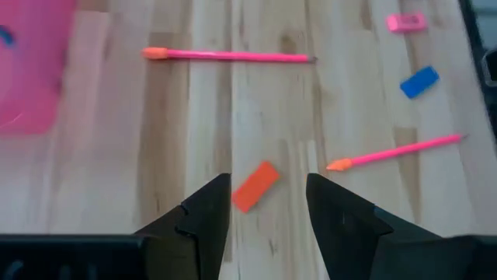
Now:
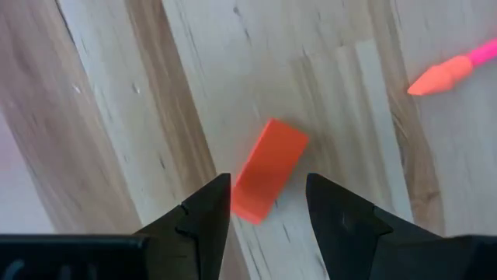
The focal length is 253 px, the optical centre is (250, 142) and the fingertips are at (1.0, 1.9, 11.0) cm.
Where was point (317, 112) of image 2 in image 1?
[285, 165]
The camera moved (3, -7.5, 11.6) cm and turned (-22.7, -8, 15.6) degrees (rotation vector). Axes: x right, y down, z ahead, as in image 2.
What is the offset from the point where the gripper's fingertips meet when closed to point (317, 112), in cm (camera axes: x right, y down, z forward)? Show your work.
Same point in image 1: (285, 165)
Lens distortion: small
Corrected for the turn = (285, 165) rotated by (22.7, 8, -15.6) degrees = (316, 46)
Shift in y = 46 - 112 = -66 px
Pixels from centre = 46 - 142 = -96 px
Depth = (focal length * move down - pixels from centre * move ahead) / shift = (253 * (-7.5) - (-96) * 11.6) / (-66) = (-1897.5 - (-1113.6)) / (-66) = -783.9 / (-66) = 11.9 cm
Right of the camera = (x - centre x) * depth / focal length = (317 - 250) * 11.9 / 253 = 3.2 cm
Down from the camera = (y - centre y) * depth / focal length = (112 - 142) * 11.9 / 253 = -1.4 cm
From the fingertips = (right, down, depth) - fingertips = (3.2, -1.4, 11.9) - (1.0, 1.9, 11.0) = (2.2, -3.3, 0.9) cm
Would the fingertips close on that exact spot? no
